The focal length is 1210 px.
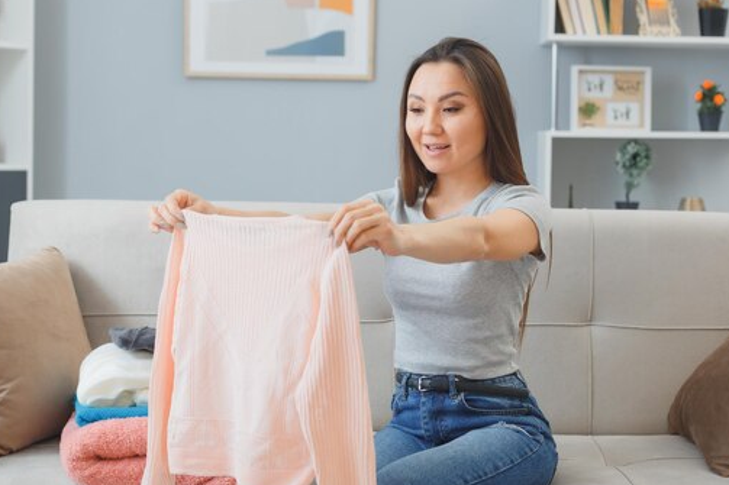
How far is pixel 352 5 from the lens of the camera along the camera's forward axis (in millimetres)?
4284

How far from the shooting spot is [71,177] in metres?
4.36

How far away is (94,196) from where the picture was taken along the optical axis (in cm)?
436

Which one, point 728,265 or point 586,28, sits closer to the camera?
point 728,265

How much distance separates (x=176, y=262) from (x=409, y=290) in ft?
1.42

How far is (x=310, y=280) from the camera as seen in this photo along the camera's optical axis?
5.94 feet

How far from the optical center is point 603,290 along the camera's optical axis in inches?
102

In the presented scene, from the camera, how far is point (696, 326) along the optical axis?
8.49 feet

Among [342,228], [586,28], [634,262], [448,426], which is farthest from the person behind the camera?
[586,28]

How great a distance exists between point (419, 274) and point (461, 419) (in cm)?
26

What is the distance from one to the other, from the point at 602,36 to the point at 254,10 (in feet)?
3.98

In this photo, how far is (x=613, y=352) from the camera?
2583 millimetres

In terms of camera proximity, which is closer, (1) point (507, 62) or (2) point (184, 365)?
(2) point (184, 365)

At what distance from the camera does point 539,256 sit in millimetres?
2051

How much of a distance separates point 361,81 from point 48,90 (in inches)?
44.0

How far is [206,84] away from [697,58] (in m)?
1.75

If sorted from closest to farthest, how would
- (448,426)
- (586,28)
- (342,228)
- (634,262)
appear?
(342,228) < (448,426) < (634,262) < (586,28)

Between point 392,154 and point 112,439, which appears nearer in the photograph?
point 112,439

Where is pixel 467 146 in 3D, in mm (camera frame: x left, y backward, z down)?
(-180, -2119, -167)

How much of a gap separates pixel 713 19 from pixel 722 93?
0.91ft

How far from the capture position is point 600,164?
4337 millimetres

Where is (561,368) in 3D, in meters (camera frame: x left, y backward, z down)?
(-0.42, -2.57, 0.27)

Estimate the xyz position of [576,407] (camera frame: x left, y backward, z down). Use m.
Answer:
(-0.45, -2.56, 0.35)
